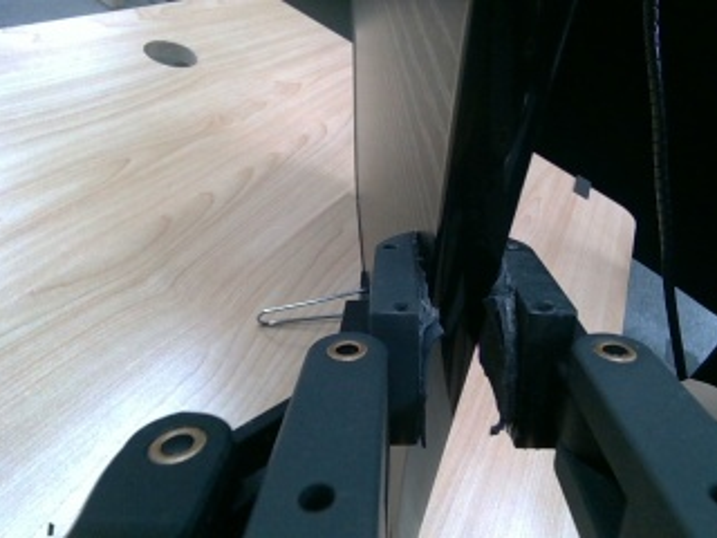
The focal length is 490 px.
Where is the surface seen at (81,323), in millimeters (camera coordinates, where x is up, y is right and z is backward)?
(-31, -153, -284)

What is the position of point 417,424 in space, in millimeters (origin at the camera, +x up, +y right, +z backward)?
(-26, 10, -82)

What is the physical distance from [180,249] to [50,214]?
8.1 centimetres

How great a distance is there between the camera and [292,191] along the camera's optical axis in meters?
0.415

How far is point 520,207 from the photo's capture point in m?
0.512

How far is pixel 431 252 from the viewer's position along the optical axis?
0.095 meters

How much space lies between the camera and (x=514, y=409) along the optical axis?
0.084 meters

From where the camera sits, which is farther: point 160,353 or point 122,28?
point 122,28

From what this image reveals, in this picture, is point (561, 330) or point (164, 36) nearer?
point (561, 330)

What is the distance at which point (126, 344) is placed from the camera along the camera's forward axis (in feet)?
0.931

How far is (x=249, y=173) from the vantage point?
41.5 centimetres

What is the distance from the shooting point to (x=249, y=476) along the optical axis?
68 millimetres

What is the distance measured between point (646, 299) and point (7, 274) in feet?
5.659

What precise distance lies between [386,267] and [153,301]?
249 millimetres

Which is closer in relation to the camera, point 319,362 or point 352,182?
point 319,362

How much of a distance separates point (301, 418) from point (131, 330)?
259mm

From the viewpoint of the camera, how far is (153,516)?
5.1 centimetres
